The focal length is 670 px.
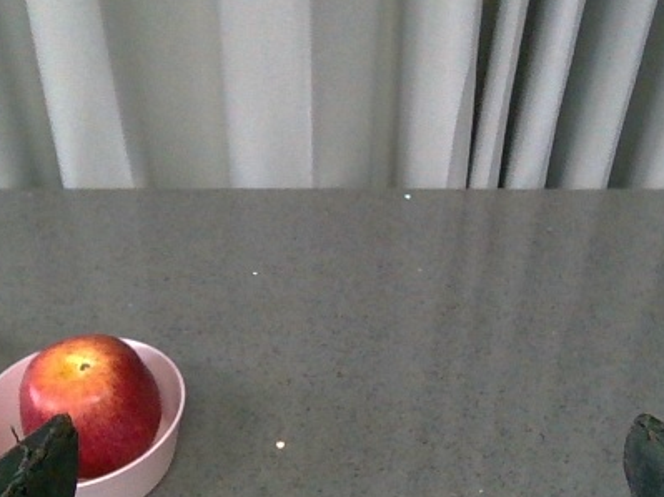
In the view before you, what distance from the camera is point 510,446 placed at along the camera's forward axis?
408 millimetres

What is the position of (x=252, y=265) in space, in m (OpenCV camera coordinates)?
(-0.072, 0.015, 0.591)

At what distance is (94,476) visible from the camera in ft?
1.123

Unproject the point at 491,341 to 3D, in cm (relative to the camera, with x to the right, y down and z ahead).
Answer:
(11.9, 7.0, 50.0)

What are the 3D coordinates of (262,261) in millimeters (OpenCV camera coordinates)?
(-64, 12, 598)

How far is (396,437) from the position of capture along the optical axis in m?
0.411

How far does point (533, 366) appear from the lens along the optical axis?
18.76 inches

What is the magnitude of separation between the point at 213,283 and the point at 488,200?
32.5 centimetres

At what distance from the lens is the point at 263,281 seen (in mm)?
566

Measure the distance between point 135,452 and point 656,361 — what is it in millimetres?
369

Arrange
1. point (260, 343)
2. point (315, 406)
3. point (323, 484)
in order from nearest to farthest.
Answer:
point (323, 484)
point (315, 406)
point (260, 343)

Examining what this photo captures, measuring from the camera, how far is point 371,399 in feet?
1.447

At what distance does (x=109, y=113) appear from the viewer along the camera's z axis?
2.226ft

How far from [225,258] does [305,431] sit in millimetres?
231

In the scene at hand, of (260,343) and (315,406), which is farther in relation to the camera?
(260,343)

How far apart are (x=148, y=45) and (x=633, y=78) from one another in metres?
0.472

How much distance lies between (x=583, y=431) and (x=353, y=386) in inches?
5.88

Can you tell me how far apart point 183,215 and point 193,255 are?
0.088 m

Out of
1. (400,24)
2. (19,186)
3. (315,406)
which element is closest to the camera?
(315,406)

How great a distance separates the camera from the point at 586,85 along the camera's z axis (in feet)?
2.192

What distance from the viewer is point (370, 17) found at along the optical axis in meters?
0.646

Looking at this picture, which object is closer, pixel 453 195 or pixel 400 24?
pixel 400 24

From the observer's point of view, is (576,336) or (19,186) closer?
(576,336)
